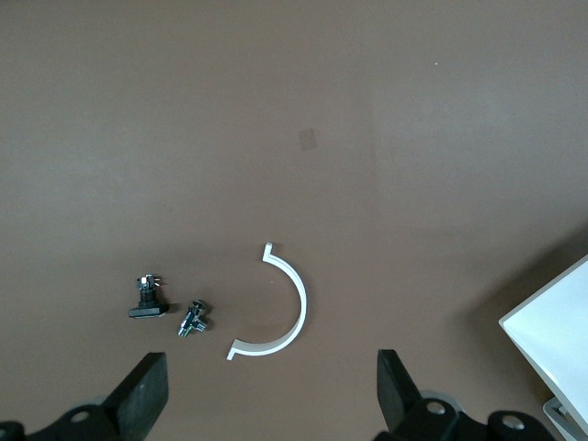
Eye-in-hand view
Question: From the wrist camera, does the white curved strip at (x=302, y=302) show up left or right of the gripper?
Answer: right

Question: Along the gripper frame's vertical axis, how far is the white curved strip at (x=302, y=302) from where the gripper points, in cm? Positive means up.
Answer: -9.3

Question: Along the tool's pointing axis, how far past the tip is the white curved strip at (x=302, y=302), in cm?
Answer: 38.2

